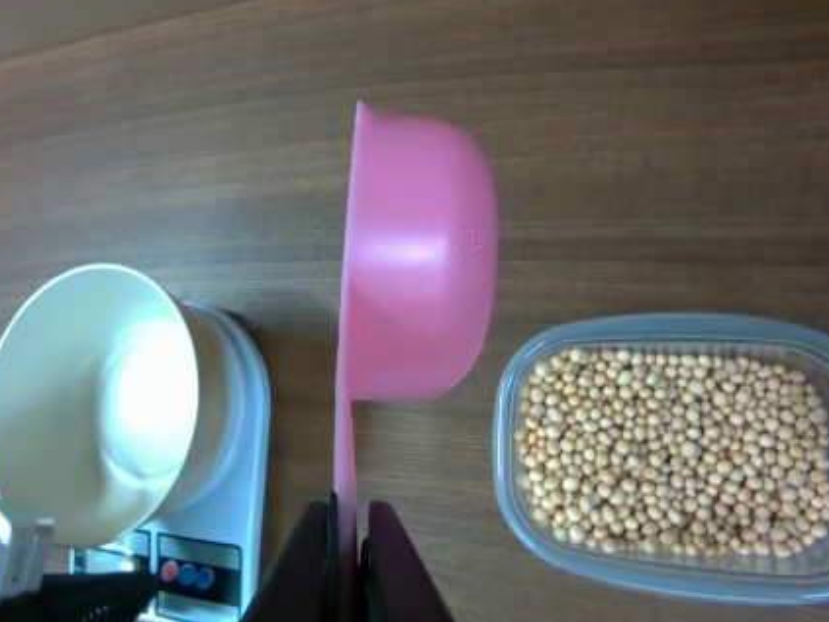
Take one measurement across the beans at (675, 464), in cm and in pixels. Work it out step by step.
Physical size ≈ 9.2 cm
Endpoints: (672, 553), (680, 356)
Size in pixels = √((680 - 672)² + (553 - 356)²) = 197 px
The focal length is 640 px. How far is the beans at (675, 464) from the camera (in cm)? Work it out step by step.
Depth = focal length · physical size / size in pixels = 640 · 9.2 / 197 = 29.9 cm
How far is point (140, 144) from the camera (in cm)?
54.2
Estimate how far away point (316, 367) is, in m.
0.435
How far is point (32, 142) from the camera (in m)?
0.596
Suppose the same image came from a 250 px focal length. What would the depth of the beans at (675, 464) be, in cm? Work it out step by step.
Depth = focal length · physical size / size in pixels = 250 · 9.2 / 197 = 11.7 cm
